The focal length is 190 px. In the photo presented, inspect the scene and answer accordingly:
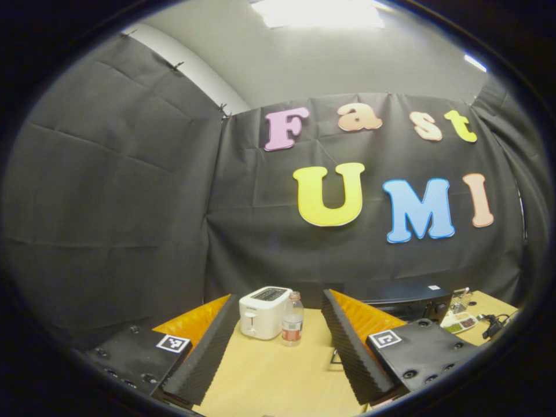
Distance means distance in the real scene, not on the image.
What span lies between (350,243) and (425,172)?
575 millimetres

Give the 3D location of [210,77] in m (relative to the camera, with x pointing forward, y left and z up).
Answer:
(1.762, 0.882, 1.993)

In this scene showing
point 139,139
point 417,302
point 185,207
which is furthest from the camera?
point 185,207

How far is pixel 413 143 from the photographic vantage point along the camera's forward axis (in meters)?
0.75

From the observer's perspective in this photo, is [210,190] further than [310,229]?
Yes

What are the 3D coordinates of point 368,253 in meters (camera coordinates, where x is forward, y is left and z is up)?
(0.738, -0.407, -0.225)

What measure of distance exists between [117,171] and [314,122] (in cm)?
111.0

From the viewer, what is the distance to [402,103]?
0.80 meters

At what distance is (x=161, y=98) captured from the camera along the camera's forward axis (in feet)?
2.37

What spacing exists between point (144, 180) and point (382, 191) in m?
1.10

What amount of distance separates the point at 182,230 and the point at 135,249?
29.6 cm

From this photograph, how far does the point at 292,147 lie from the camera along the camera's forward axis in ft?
3.43

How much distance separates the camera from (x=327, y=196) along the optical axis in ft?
2.90

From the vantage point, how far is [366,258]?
73.6 centimetres

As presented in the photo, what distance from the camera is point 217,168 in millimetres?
1157

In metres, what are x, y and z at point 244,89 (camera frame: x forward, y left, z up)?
(2.288, 0.510, 2.102)

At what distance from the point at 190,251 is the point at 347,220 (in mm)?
805

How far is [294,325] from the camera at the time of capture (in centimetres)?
45.8

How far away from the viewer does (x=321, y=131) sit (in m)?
1.00

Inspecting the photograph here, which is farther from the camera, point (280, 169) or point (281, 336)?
point (280, 169)

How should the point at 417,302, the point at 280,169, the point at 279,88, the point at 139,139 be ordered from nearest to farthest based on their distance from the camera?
1. the point at 417,302
2. the point at 139,139
3. the point at 280,169
4. the point at 279,88

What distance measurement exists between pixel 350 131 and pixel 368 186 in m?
0.39

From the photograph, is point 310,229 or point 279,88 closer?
point 310,229
